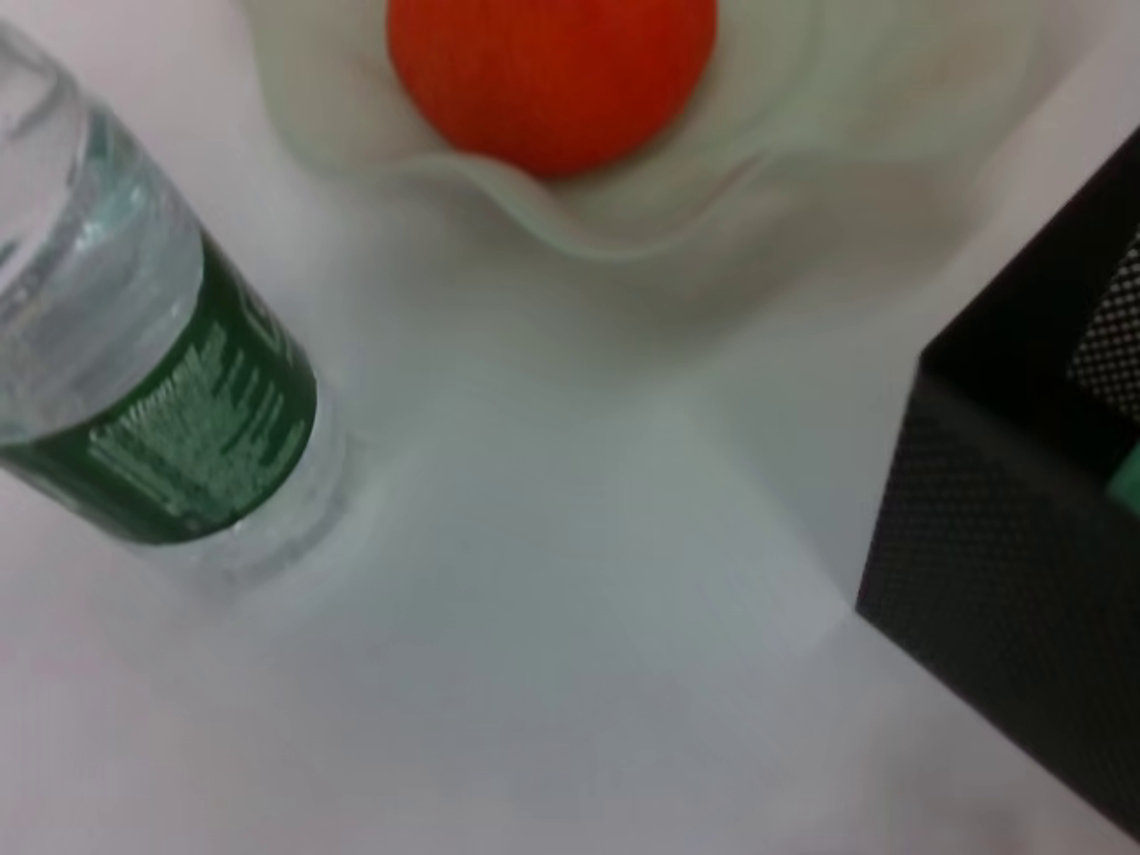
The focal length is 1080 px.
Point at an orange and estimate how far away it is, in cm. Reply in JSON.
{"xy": [553, 88], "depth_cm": 25.4}
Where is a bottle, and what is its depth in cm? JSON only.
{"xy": [164, 408], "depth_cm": 18.8}
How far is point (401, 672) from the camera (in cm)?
23.6
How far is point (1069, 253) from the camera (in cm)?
15.1
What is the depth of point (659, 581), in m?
0.236
